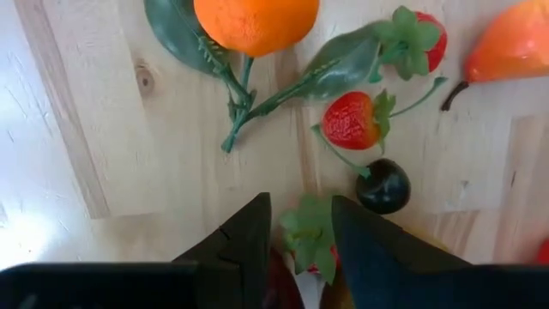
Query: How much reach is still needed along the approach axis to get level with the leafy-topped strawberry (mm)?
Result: 20mm
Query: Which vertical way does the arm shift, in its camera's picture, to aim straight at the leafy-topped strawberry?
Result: down
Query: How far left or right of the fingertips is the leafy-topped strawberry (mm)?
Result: right 7mm
